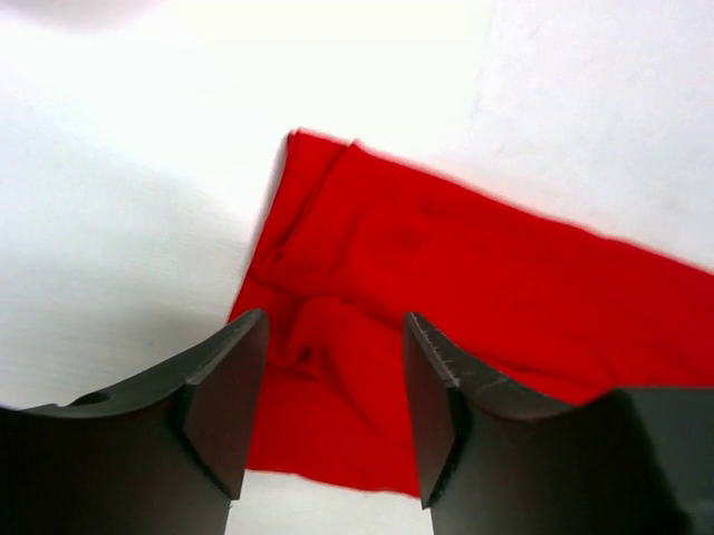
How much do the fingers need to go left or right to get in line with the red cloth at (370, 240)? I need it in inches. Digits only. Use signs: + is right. +0.7
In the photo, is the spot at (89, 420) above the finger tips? no
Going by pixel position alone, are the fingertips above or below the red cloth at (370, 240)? below
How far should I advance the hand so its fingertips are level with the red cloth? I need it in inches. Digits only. 3.3
